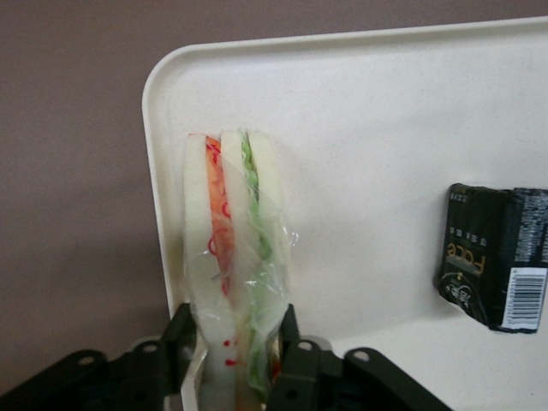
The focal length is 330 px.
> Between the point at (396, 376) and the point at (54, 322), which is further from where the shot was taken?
The point at (54, 322)
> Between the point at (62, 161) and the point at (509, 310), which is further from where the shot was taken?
The point at (62, 161)
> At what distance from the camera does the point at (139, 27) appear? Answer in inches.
7.6 inches
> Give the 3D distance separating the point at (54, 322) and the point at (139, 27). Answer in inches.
7.6 inches
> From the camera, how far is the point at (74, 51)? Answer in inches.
7.7 inches
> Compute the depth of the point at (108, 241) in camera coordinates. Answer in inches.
8.3 inches
